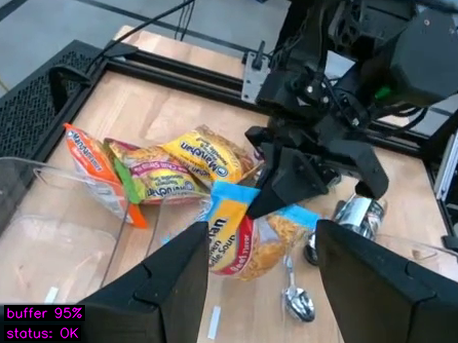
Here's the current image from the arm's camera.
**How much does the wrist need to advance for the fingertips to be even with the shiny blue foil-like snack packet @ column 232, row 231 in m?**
0.189 m.

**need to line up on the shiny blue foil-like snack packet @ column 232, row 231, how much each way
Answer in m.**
Left: 0.008 m, down: 0.109 m.

